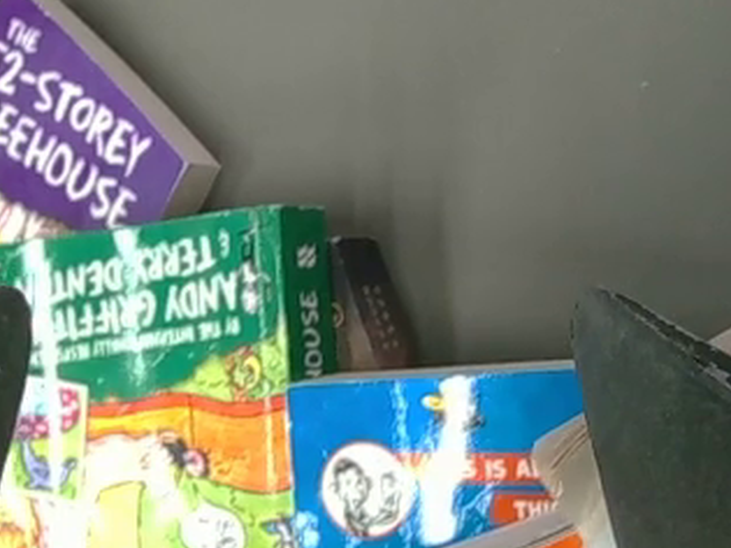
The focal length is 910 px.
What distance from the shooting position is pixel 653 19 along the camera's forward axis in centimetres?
22.1

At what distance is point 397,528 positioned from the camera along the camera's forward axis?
8.80 inches

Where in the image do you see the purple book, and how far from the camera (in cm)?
(80, 117), 33.3 cm

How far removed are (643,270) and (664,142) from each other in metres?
0.03

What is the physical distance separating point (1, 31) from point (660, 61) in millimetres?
261

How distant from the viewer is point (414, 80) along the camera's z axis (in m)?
0.27

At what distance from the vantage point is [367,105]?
10.93 inches

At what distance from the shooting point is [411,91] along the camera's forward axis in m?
0.27

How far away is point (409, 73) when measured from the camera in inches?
10.51

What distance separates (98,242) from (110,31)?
0.384ft

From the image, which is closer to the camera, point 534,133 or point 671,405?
point 671,405

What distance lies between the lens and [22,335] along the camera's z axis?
144 millimetres

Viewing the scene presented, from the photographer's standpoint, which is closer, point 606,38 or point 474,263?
point 606,38

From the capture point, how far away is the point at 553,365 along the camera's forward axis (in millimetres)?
216

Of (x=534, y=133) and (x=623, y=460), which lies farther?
(x=534, y=133)

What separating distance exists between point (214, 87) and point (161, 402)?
11.6 cm

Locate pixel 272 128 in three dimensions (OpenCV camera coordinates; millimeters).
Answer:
(-31, -49, 303)

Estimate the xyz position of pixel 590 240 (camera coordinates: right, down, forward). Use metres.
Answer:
(0.057, -0.009, 0.234)

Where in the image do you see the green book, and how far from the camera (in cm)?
(152, 314), 27.4 cm
